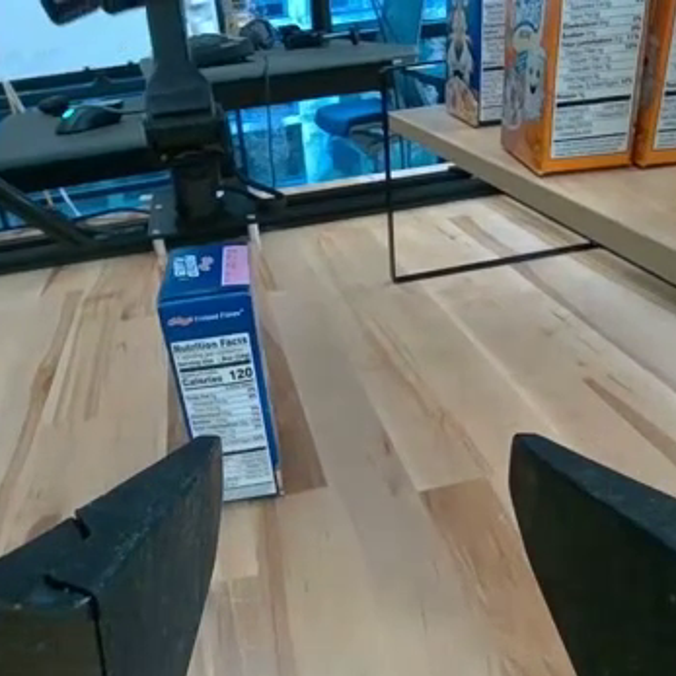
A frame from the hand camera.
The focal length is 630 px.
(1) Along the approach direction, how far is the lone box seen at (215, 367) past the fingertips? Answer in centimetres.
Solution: Estimated 17.9 cm.
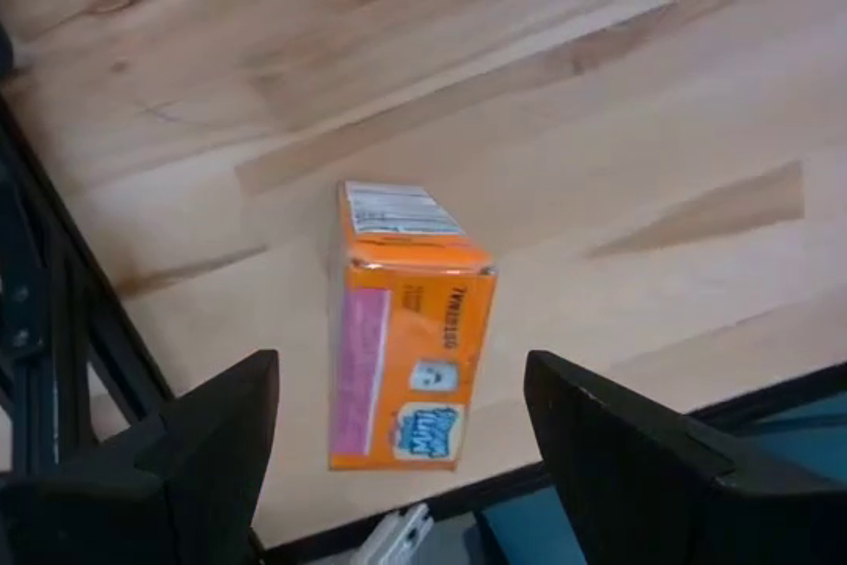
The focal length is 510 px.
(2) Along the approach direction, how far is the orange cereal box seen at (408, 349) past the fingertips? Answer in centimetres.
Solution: Estimated 3.4 cm.
